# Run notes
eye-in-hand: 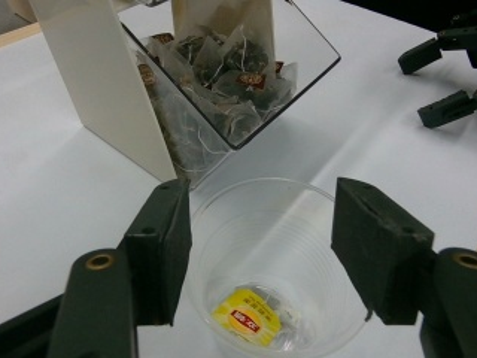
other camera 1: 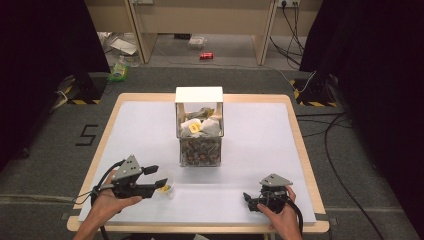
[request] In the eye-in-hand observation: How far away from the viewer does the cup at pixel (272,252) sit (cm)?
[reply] 22.0 cm
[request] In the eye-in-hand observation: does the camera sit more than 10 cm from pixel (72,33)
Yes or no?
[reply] Yes
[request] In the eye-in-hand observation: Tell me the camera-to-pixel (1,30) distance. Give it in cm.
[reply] 175.5 cm
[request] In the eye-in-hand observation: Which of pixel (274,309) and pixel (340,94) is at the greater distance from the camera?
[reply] Pixel (340,94)
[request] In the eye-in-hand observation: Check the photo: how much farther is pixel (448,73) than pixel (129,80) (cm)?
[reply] 18.9 cm
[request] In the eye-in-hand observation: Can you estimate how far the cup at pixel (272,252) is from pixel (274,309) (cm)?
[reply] 3.8 cm
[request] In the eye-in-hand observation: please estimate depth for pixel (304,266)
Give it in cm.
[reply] 21.4 cm
